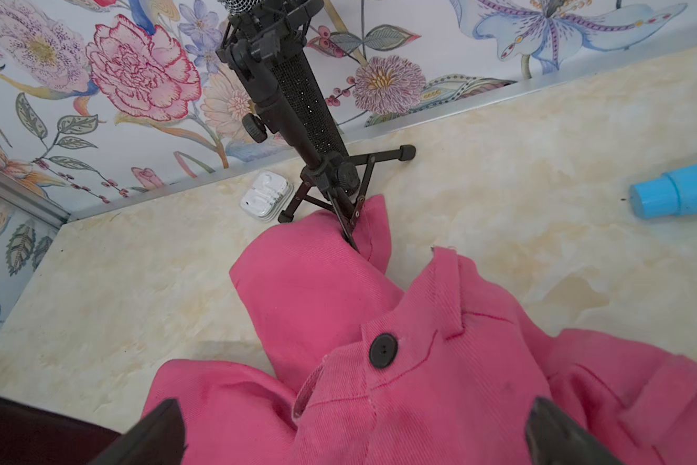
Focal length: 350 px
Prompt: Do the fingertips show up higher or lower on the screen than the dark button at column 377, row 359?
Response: lower

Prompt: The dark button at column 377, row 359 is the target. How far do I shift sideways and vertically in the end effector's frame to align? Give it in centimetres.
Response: right by 1.2 centimetres / down by 6.2 centimetres

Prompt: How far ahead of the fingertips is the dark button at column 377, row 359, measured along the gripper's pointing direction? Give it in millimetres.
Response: 81 millimetres

